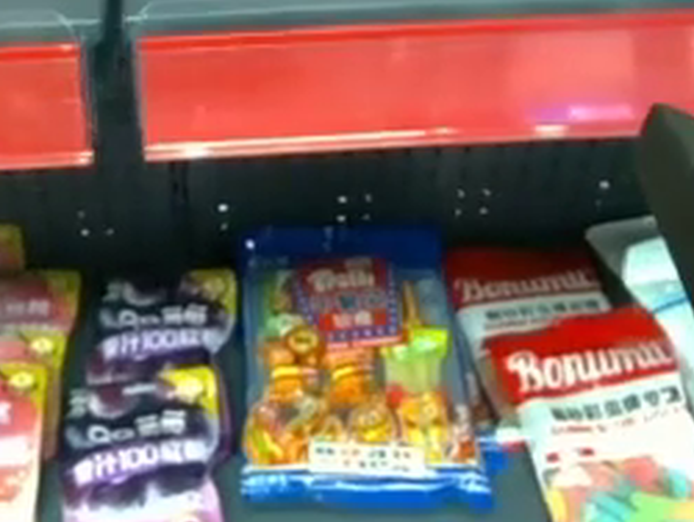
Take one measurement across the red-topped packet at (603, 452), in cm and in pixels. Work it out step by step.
Actual size ≈ 11.0 cm
Opposite edges: (538, 476), (693, 421)
Size in pixels = √((693 - 538)² + (476 - 421)²) = 164 px
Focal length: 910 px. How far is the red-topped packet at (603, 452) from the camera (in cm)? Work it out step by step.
Depth = focal length × actual size / size in pixels = 910 × 11.0 / 164 = 61.0 cm
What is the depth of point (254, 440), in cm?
59.6
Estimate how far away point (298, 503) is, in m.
0.59
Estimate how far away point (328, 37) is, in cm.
28.4
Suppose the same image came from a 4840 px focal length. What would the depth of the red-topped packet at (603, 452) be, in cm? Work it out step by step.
Depth = focal length × actual size / size in pixels = 4840 × 11.0 / 164 = 324.6 cm
